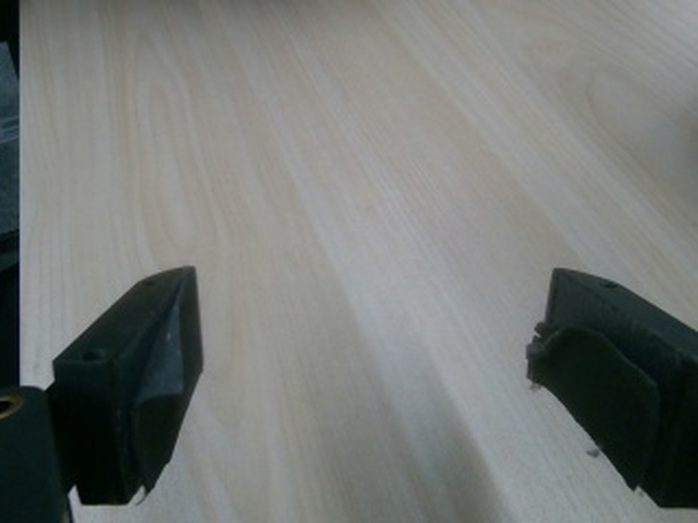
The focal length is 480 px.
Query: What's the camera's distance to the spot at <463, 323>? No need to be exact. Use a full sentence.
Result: The spot at <463, 323> has a depth from the camera of 16 cm.
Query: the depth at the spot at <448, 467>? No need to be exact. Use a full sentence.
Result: Relative to the camera, the spot at <448, 467> sits at a depth of 13 cm.
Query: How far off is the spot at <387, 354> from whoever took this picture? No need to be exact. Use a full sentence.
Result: Relative to the camera, the spot at <387, 354> sits at a depth of 15 cm.
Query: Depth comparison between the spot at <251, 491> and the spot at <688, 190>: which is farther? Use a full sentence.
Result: Of the spot at <251, 491> and the spot at <688, 190>, the more distant from the viewpoint is the spot at <688, 190>.
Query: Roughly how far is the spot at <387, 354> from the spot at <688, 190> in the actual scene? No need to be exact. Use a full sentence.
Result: The distance separating the spot at <387, 354> and the spot at <688, 190> is roughly 13 cm.
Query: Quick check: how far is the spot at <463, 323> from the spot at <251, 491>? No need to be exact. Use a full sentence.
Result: The spot at <463, 323> and the spot at <251, 491> are 8 cm apart.
